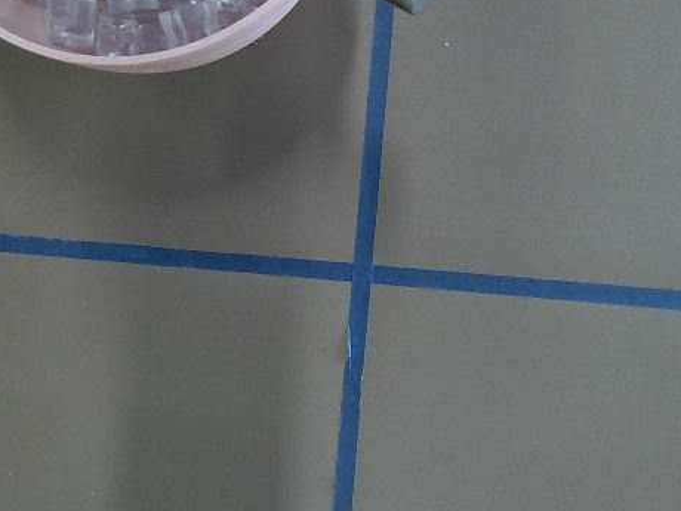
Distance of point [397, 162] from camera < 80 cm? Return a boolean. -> True
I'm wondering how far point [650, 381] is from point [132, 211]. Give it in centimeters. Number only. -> 28.5
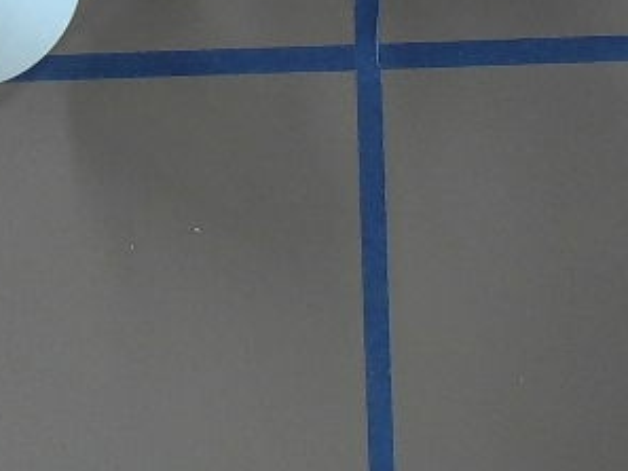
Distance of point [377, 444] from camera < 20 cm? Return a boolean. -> False
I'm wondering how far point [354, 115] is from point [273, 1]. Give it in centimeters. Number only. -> 5.3
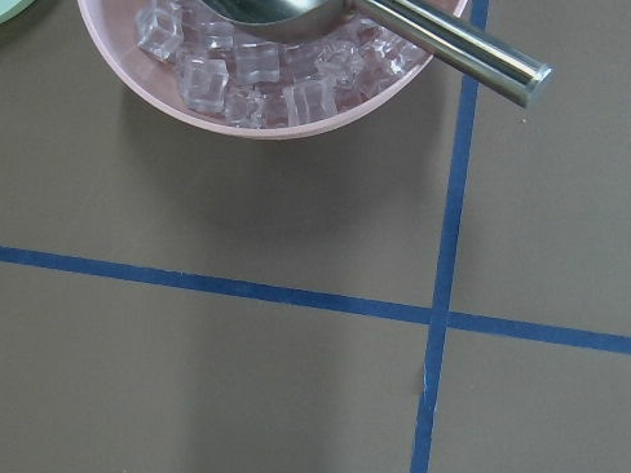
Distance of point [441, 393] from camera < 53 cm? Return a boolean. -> True
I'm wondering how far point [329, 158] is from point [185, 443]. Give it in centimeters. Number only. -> 19.9
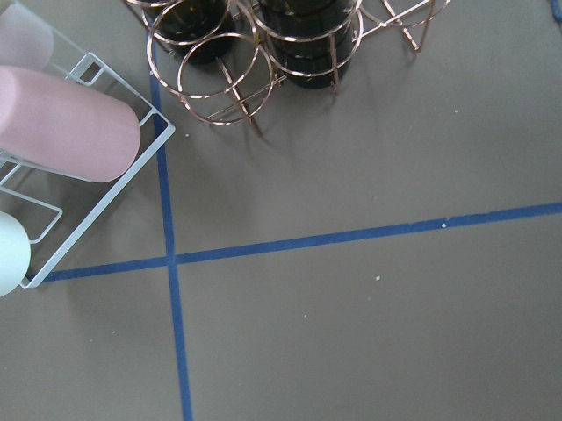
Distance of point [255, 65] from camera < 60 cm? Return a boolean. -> True
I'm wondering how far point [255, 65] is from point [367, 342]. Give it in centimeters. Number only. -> 27.7
